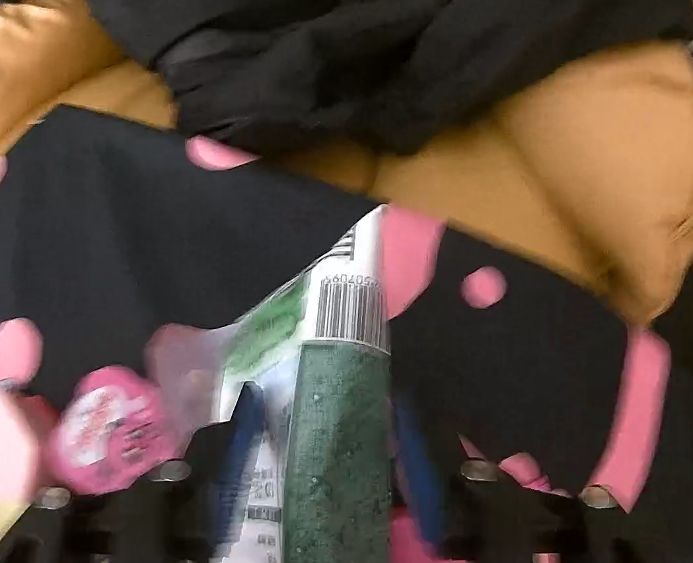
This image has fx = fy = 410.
[request] Give the depth of the green-and-white pouch at (x=323, y=509) relative to the camera. Answer in centimetres.
[reply] 8.5 cm
[request] Say the depth of the tan sofa at (x=587, y=159). Answer in centimetres.
[reply] 21.3 cm
[request] In the actual world, the green-and-white pouch at (x=323, y=509) is how far from the tan sofa at (x=587, y=159)? Answer in centimetres.
[reply] 23.8 cm
[request] distance camera the spot at pixel (x=10, y=279)
Answer in centimetres.
[reply] 17.0 cm
[request] What's farther from the viewpoint: the spot at pixel (x=329, y=485) or the spot at pixel (x=602, y=223)?
[reply] the spot at pixel (x=602, y=223)
[request] Please report the distance between the lens and the spot at pixel (x=121, y=161). Answer in centimetres.
[reply] 21.2 cm
